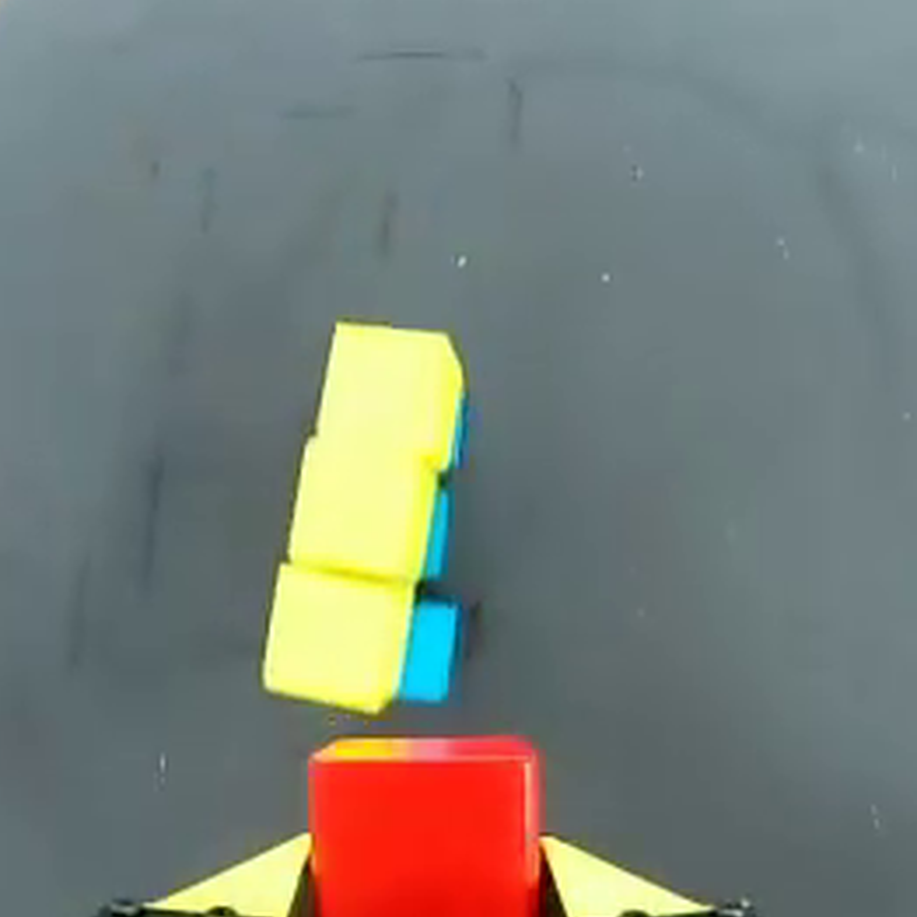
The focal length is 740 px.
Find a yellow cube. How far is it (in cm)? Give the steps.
Pixel: (334, 624)
Opposite edges: (325, 702), (349, 575)
Span in the image = √((349 - 325)² + (702 - 575)²) = 129 px
True span ≈ 3.2 cm
Distance = focal length · true span / span in the image = 740 · 3.2 / 129 = 18.4 cm
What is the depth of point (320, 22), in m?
0.279
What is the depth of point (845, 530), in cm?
24.5
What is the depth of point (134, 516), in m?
0.286
